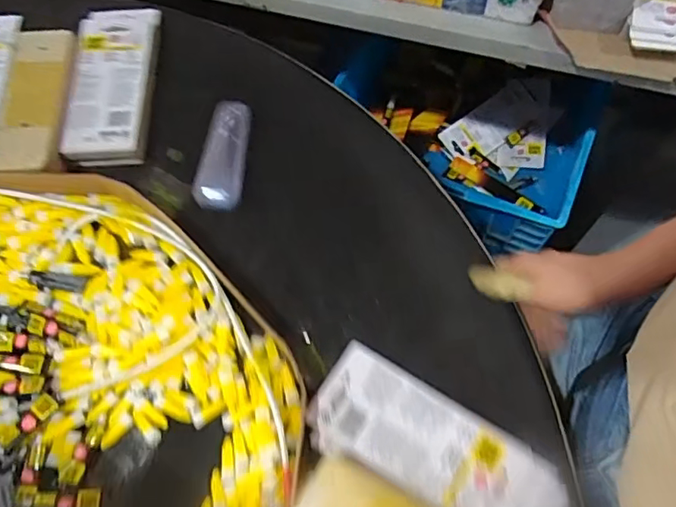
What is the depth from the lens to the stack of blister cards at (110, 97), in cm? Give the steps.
Opposite edges: (120, 9), (100, 166)
Actual size parallel to the image plane ≈ 15.7 cm
Size in pixels = √((120 − 100)² + (166 − 9)²) = 158 px
Focal length ≈ 540 px
Distance = focal length × actual size ÷ size in pixels = 540 × 15.7 ÷ 158 = 53.7 cm
